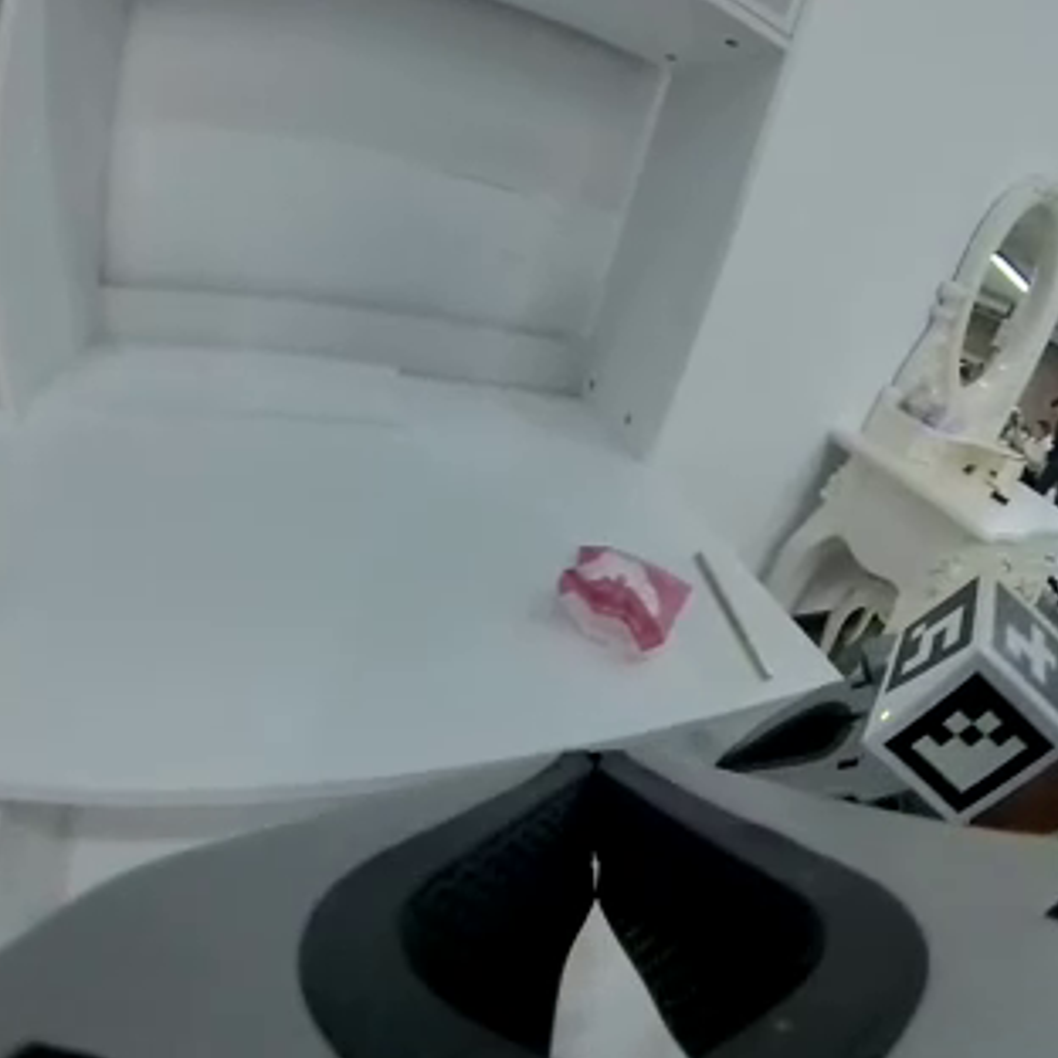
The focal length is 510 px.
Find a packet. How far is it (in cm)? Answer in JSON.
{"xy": [622, 595], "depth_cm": 35.4}
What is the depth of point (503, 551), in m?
0.41
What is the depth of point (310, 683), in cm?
25.4
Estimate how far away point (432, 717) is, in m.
0.26
